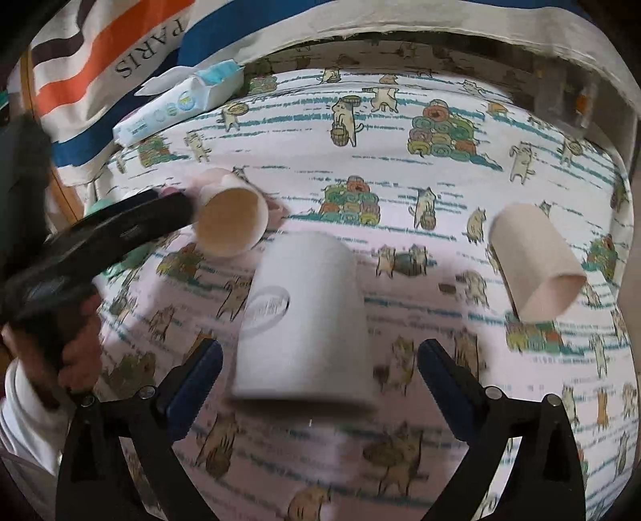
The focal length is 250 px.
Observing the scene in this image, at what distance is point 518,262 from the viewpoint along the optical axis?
0.562 ft

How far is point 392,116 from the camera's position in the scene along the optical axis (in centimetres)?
19.7

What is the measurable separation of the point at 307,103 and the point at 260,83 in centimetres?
14.7

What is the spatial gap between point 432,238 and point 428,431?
0.650 feet

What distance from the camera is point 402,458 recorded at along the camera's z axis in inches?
4.60

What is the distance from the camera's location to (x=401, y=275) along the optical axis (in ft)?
0.733

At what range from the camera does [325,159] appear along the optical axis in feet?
0.828

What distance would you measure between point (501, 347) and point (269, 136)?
0.312 m

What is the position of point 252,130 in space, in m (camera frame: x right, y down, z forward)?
(-0.078, -0.161, 0.241)

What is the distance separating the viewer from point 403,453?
11.9 centimetres

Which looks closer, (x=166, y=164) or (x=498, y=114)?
(x=498, y=114)

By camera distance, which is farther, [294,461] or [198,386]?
[294,461]

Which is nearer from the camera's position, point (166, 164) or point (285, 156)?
point (285, 156)

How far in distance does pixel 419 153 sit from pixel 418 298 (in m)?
0.146

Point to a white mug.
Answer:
[305, 325]

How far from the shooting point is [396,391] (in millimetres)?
151

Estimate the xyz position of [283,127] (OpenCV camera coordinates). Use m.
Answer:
(-0.040, -0.155, 0.233)

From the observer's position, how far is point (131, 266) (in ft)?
0.917

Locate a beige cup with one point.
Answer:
(533,257)
